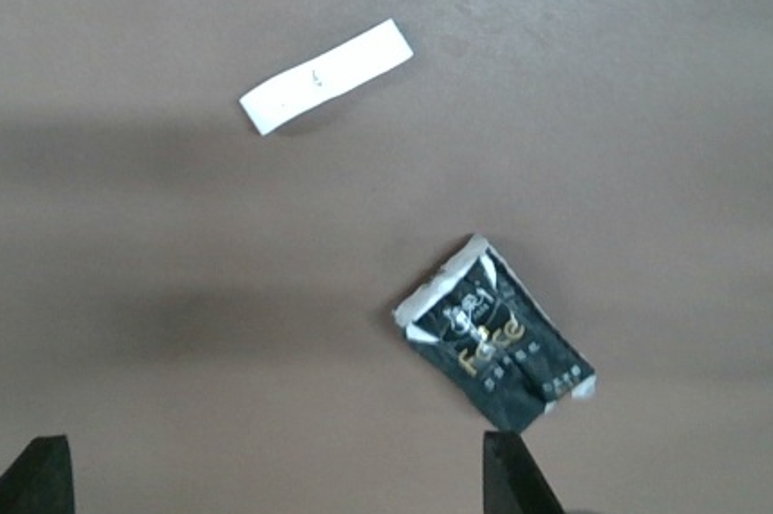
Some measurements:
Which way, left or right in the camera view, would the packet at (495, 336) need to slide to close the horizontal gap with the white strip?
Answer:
Left.
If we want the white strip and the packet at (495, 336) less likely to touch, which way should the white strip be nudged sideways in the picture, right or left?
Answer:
Left.
